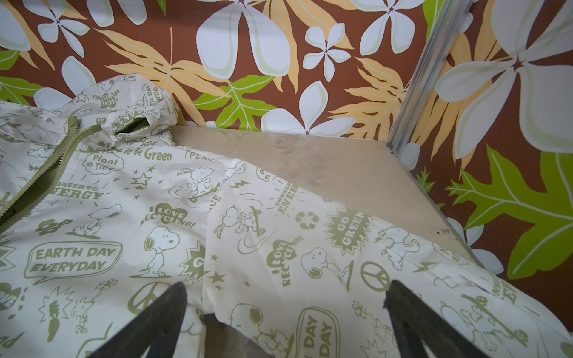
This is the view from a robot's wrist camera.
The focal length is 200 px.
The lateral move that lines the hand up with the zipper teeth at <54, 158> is 32.6 centimeters to the left.
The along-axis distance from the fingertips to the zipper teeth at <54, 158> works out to 19.8 centimeters.
